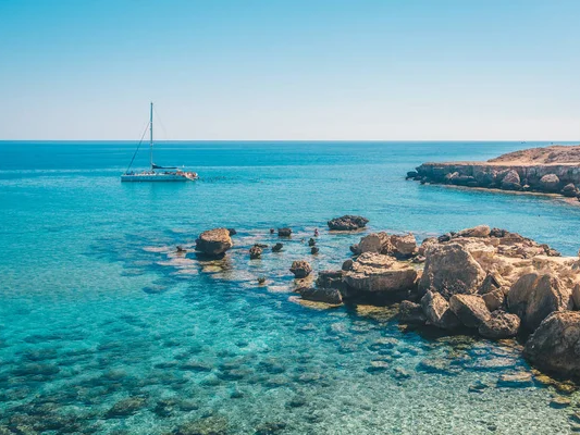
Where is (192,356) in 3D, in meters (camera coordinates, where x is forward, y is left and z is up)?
(28.98, 5.17, -7.33)

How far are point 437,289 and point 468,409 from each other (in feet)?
40.3

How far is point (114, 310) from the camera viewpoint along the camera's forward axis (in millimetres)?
36199

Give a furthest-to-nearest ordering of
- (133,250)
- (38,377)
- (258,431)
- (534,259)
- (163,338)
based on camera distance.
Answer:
1. (133,250)
2. (534,259)
3. (163,338)
4. (38,377)
5. (258,431)

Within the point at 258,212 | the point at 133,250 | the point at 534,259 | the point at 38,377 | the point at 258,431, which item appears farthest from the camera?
the point at 258,212

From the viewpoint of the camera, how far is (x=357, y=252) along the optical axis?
163 ft

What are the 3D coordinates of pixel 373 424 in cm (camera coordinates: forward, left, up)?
(2252, -347, -859)

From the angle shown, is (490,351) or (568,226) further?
(568,226)

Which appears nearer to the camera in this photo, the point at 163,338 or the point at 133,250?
the point at 163,338

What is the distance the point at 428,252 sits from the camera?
37381 millimetres

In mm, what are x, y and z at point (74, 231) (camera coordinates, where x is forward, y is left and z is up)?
(65338, 25505, -1619)

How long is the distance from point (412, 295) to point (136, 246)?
1211 inches

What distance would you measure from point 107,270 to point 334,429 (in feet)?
98.7

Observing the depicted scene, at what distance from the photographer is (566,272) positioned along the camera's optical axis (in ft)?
113

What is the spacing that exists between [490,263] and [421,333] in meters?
11.1

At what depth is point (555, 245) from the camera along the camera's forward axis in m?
54.0

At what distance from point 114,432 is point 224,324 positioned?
12224 millimetres

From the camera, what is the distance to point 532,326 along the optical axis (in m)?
30.3

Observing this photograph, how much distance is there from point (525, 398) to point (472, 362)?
378 cm

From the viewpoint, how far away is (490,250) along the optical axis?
40484mm

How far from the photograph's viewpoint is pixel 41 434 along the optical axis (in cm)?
2150

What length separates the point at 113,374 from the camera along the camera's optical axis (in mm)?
26614
